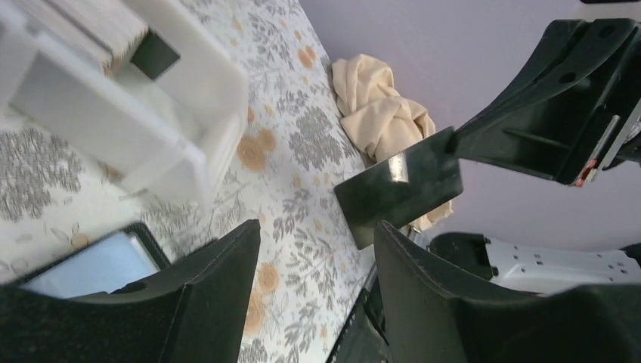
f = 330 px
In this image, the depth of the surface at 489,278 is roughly 41.2 cm.
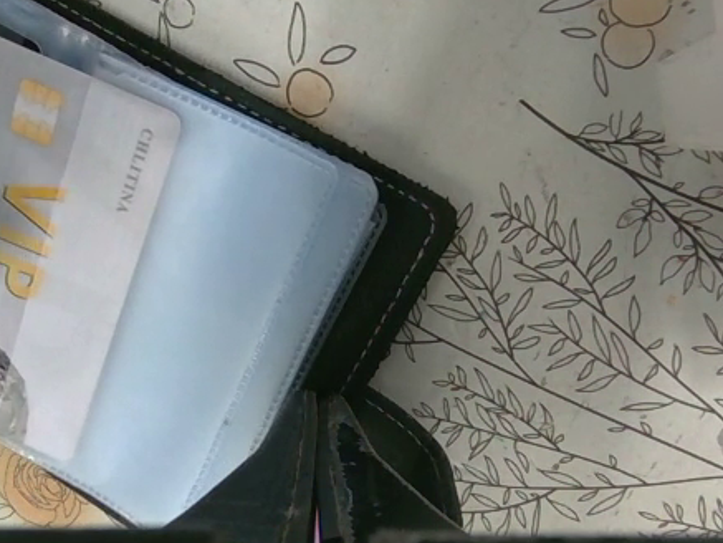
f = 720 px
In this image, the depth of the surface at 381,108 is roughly 14.0 cm.
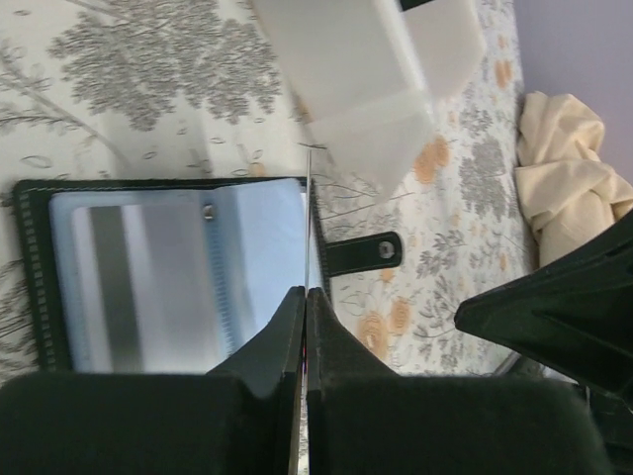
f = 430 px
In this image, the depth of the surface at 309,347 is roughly 9.2 cm.
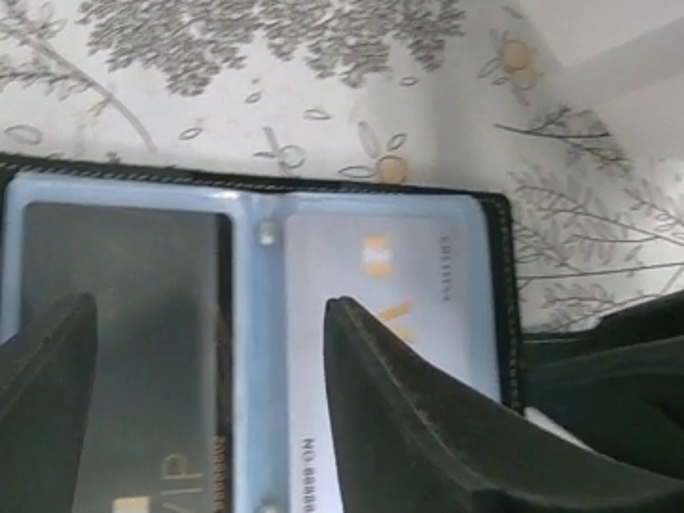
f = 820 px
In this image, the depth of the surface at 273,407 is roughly 20.7 cm.
